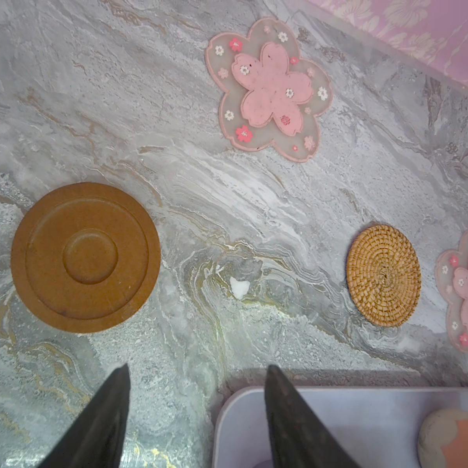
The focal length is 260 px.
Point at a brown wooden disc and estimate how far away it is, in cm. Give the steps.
Pixel: (85, 257)
Endpoints: (13, 243), (157, 272)
Size in pixels = √((157 - 13)² + (272 - 243)²) = 147 px
True size ≈ 10.9 cm
Depth = focal length × true size / size in pixels = 260 × 10.9 / 147 = 19.3 cm
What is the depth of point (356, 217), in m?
0.30
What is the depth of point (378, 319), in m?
0.29
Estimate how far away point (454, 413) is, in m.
0.28
